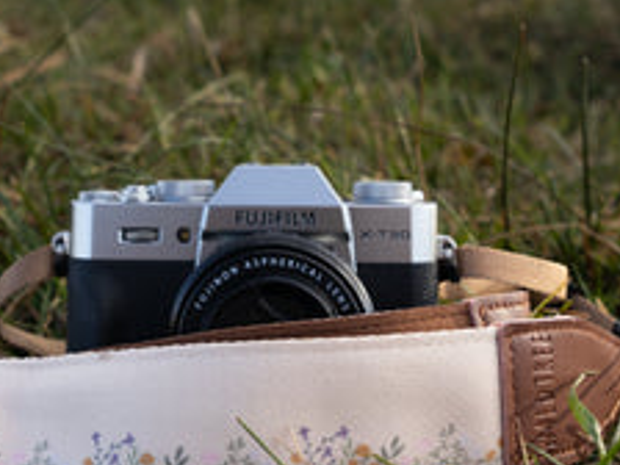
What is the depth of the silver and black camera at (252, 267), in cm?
36.1
